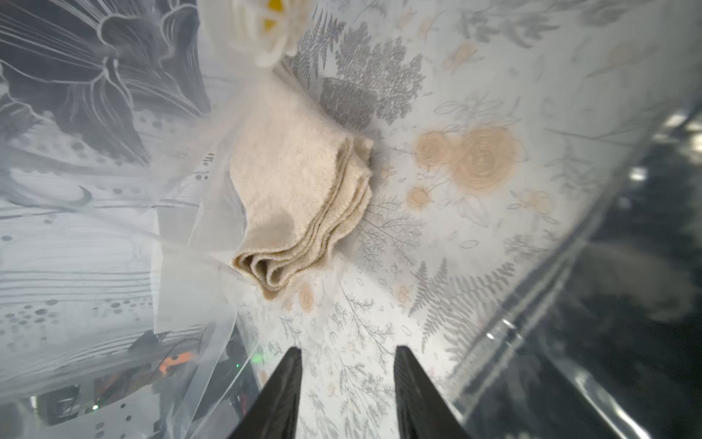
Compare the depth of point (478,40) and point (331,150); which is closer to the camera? Point (478,40).
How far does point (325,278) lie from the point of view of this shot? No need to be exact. ~0.31 m.
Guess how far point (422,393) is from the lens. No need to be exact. ~0.07 m.
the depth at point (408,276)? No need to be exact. ~0.22 m.
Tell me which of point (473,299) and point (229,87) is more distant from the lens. Point (229,87).
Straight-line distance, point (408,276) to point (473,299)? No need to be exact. ~0.06 m.
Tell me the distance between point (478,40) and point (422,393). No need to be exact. ~0.21 m.
